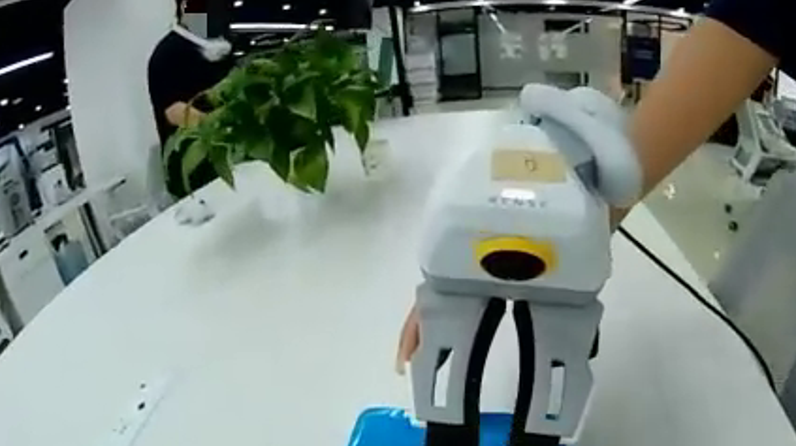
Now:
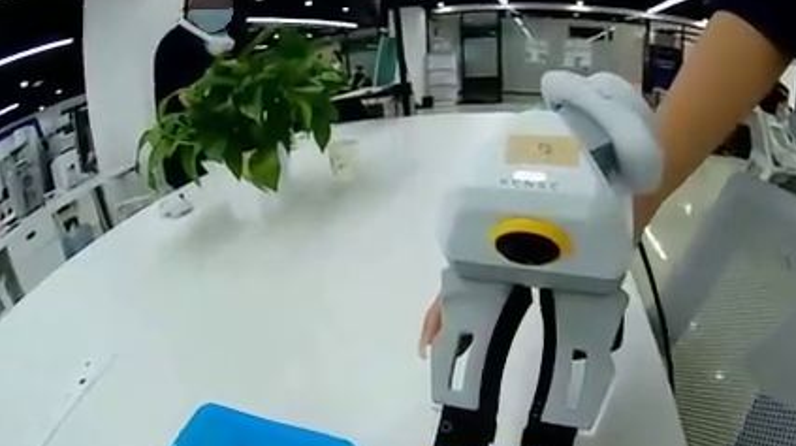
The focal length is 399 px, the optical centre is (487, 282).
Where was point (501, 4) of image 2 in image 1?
[477, 1]
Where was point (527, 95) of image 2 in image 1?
[504, 89]
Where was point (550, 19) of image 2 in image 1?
[525, 14]
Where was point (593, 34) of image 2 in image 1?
[569, 27]
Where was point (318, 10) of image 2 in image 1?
[296, 14]
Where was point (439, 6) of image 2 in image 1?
[415, 5]
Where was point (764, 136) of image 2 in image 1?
[752, 123]
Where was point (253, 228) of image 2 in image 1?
[296, 231]
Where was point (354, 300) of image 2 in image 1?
hidden
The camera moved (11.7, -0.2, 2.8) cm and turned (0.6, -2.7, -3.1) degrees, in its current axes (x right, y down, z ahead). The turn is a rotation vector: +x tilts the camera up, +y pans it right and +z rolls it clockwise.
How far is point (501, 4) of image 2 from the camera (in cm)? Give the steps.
Match in image 1: (477, 1)
Lens distortion: too large to triangulate
Depth ≈ 497.3 cm
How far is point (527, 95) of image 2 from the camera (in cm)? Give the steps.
Match in image 1: (504, 89)
Lens distortion: too large to triangulate
Depth ≈ 551.8 cm
